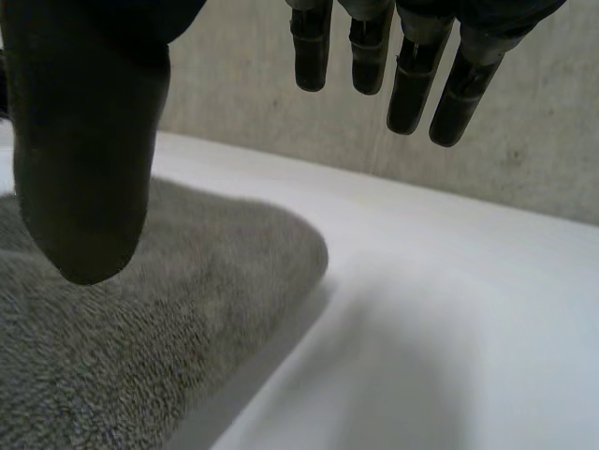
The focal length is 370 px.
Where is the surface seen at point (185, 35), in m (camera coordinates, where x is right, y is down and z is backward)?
(-0.230, -0.390, -0.765)

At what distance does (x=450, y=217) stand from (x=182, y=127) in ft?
2.035

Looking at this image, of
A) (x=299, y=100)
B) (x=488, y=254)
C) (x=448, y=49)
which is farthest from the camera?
(x=299, y=100)

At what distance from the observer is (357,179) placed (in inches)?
24.37

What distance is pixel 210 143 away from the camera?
2.597 feet

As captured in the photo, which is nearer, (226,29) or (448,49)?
(448,49)

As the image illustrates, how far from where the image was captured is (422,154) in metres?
0.595

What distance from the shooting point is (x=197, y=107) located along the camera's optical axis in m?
0.806

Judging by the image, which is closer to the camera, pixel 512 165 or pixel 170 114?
pixel 512 165

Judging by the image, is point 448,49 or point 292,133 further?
point 292,133

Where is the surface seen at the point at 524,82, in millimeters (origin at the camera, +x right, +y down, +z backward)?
(313, -191, -500)

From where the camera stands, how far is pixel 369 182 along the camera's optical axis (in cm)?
61.2

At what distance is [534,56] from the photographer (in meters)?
0.487

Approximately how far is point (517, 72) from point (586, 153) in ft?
0.466

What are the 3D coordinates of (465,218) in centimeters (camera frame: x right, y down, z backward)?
(22.6, -0.4, -48.9)

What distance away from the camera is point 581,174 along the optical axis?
497 mm

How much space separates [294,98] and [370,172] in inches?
7.78

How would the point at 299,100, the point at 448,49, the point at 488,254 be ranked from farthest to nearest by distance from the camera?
the point at 299,100
the point at 448,49
the point at 488,254

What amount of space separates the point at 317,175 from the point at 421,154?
172 millimetres

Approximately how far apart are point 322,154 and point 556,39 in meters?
0.375

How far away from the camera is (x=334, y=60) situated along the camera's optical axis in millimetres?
623

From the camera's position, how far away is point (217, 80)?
29.89 inches

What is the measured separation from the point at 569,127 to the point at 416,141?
0.664ft
